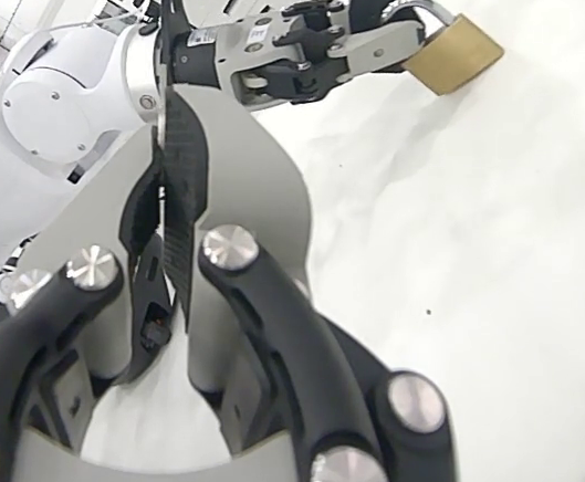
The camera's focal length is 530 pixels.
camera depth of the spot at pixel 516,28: 32 centimetres.
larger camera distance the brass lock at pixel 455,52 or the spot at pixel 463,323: The brass lock at pixel 455,52.
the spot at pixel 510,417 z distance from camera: 24 centimetres.
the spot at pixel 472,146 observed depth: 31 centimetres.
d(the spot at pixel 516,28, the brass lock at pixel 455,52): 3 centimetres.
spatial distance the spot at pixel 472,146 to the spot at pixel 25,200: 31 centimetres.
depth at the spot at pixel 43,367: 7 centimetres.
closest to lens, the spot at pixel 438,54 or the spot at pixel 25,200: The spot at pixel 438,54.
